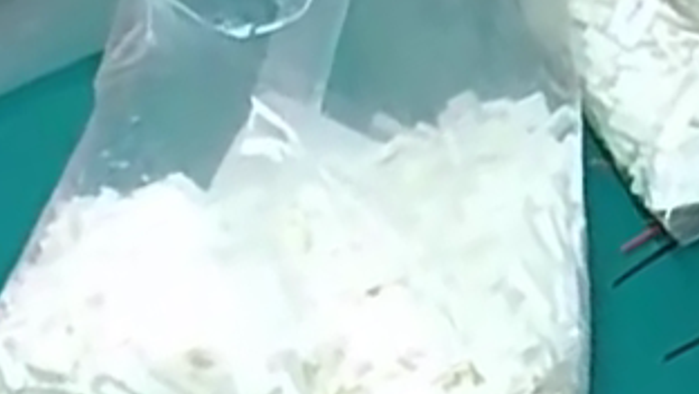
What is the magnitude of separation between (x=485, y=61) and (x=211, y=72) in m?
0.114

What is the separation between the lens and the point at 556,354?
387mm

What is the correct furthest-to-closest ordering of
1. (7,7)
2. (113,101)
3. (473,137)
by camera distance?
(7,7) → (473,137) → (113,101)

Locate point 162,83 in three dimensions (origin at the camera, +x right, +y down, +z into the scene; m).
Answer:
(-0.061, -0.037, 0.447)

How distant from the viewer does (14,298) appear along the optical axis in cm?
39.3

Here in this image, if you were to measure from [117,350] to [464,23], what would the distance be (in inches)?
7.89

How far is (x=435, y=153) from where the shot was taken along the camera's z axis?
0.479m

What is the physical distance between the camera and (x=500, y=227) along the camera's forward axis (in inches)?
16.84

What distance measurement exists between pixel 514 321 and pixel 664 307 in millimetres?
88

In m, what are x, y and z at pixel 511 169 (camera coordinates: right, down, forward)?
(0.055, -0.009, 0.466)

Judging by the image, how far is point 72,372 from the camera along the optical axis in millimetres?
373

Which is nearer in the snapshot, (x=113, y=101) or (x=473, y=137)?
(x=113, y=101)

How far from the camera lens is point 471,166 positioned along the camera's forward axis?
469mm

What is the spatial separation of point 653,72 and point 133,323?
223 mm

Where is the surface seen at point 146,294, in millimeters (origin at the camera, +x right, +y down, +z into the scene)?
(-58, 28, 391)

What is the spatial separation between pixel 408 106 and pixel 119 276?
6.28 inches

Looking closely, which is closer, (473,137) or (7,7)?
(473,137)

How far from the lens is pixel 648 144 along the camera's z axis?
490 mm

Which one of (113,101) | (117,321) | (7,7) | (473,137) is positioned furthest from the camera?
(7,7)

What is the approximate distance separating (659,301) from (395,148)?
10.5 centimetres

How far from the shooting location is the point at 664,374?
0.439 m

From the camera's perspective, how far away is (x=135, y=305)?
0.388 meters
